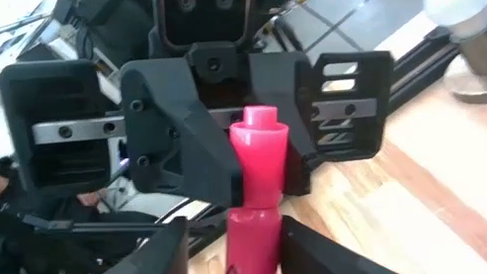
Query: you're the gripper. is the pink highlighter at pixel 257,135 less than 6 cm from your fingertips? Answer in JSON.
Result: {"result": true}
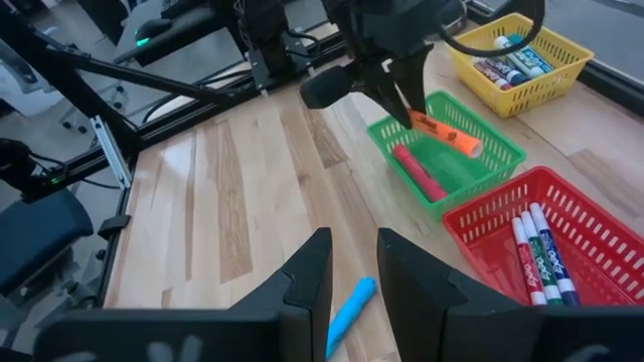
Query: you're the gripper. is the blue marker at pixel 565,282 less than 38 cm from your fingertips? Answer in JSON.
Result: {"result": true}
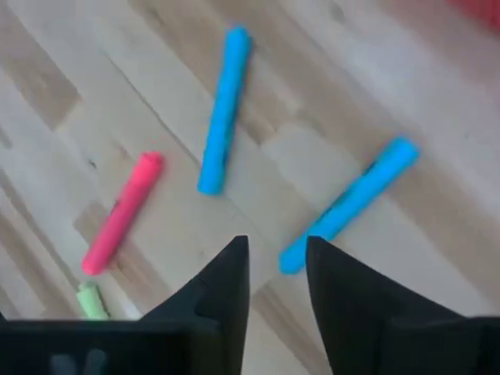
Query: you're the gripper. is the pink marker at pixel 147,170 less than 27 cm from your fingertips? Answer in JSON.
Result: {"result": true}
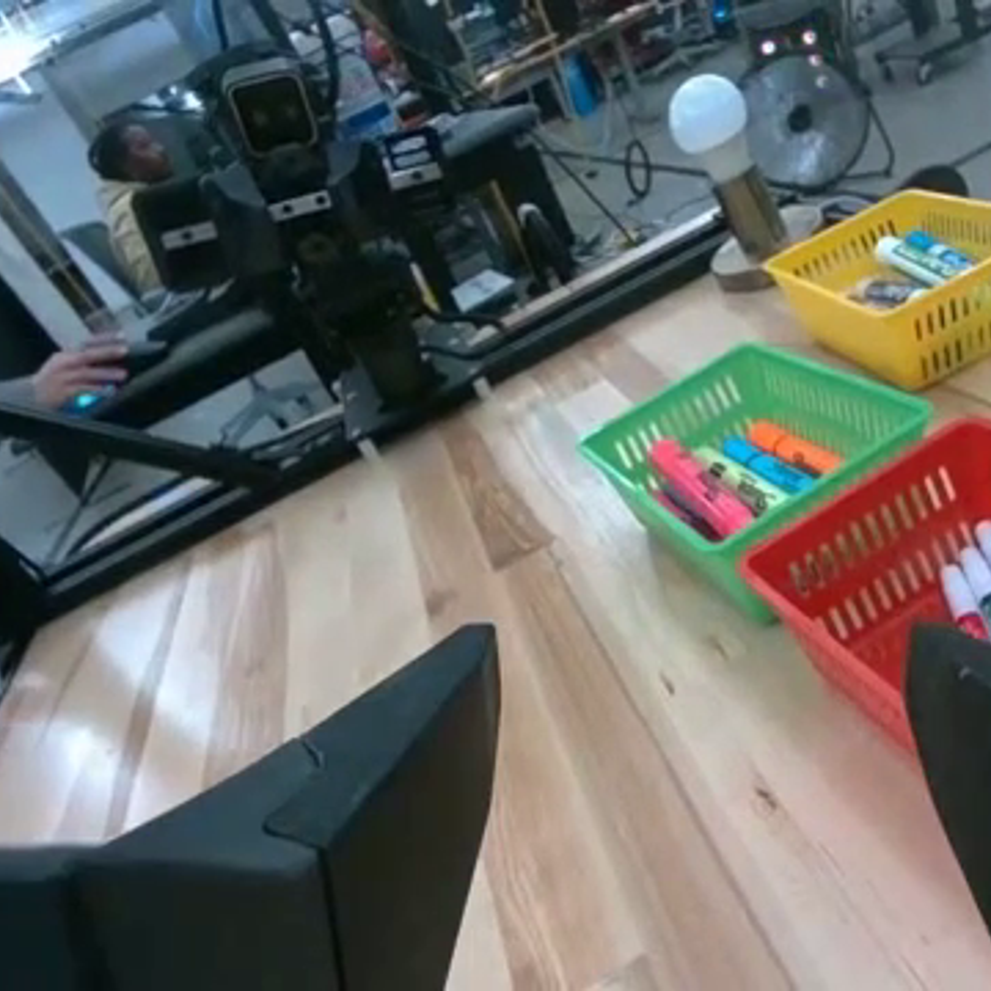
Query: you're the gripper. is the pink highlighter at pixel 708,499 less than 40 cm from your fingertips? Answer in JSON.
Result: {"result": true}
